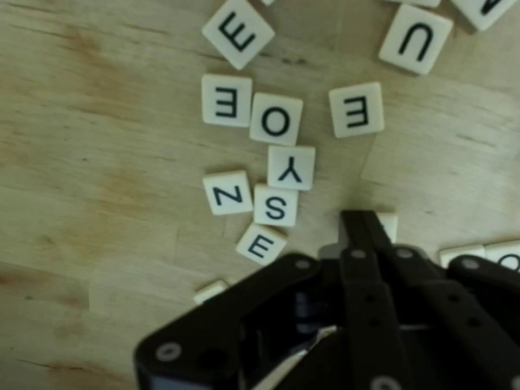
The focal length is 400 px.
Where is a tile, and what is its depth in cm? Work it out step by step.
Pixel: (419, 30)
Edge pixels: (390, 28), (440, 51)
Size in the image = sqrt((440 - 390)**2 + (51 - 28)**2) = 55 px
True size ~ 1.9 cm
Distance from the camera = focal length * true size / size in the image = 400 * 1.9 / 55 = 13.8 cm
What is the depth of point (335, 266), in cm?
12.9
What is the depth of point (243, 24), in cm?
13.5
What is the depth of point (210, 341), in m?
0.09
